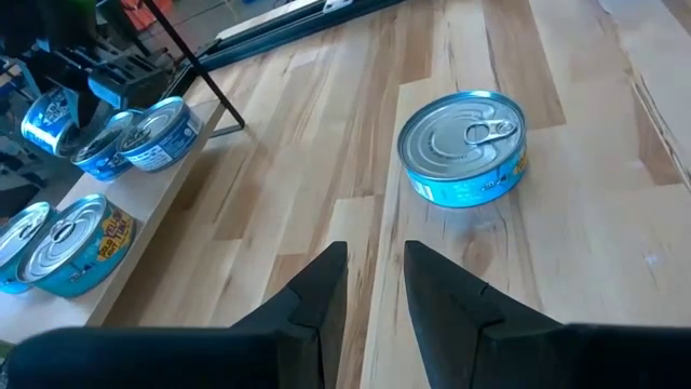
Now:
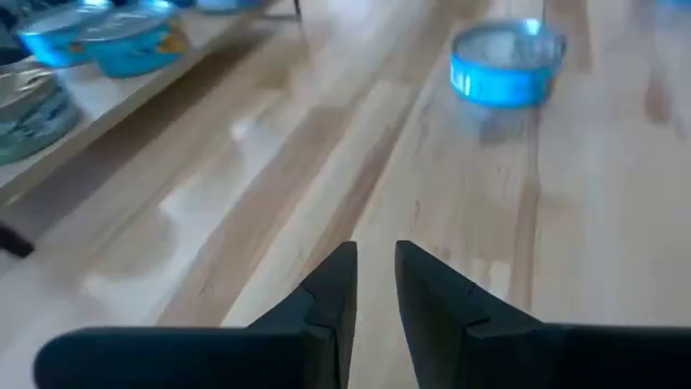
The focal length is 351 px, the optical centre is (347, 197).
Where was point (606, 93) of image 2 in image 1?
[589, 146]
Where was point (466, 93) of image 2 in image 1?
[432, 199]
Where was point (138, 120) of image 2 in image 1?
[112, 319]
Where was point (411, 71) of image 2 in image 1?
[368, 173]
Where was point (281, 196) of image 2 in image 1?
out of view
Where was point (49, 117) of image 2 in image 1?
out of view
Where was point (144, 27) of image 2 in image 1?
[80, 241]
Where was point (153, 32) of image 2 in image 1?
[90, 244]
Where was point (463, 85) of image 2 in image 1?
[425, 193]
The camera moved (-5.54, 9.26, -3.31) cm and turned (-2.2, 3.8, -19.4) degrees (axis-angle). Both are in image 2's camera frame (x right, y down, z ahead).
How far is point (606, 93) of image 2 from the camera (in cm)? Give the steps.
Match in image 1: (589, 146)
Lens distortion: small
With the camera's turn undone = (589, 146) rotated by (2.2, -3.8, 19.4) degrees = (562, 211)
Disparity in y = 211 - 93 = 118 px
Pixels from centre = 211 - 197 = 14 px
Depth = (focal length * move down - pixels from centre * move ahead) / disparity = (351 * 9.26 - 14 * (-3.31)) / 118 = (3250.26 - (-46.34)) / 118 = 3296.6 / 118 = 27.9 cm
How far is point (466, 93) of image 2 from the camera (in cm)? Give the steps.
Match in image 1: (432, 199)
Lens distortion: small
With the camera's turn undone = (432, 199) rotated by (2.2, -3.8, 19.4) degrees = (405, 210)
Disparity in y = 210 - 93 = 117 px
Pixels from centre = 210 - 197 = 13 px
Depth = (focal length * move down - pixels from centre * move ahead) / disparity = (351 * 9.26 - 13 * (-3.31)) / 117 = (3250.26 - (-43.03)) / 117 = 3293.29 / 117 = 28.1 cm
